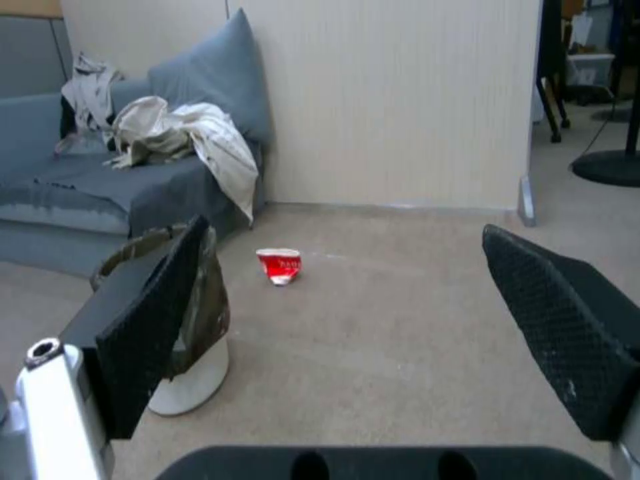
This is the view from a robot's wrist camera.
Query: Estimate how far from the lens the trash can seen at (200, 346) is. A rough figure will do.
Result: 26 inches.
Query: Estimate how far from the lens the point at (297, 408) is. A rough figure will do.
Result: 26 inches.
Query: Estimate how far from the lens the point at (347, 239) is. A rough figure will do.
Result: 50 inches.
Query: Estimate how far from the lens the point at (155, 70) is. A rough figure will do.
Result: 63 inches.
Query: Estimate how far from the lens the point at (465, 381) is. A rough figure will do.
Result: 26 inches.
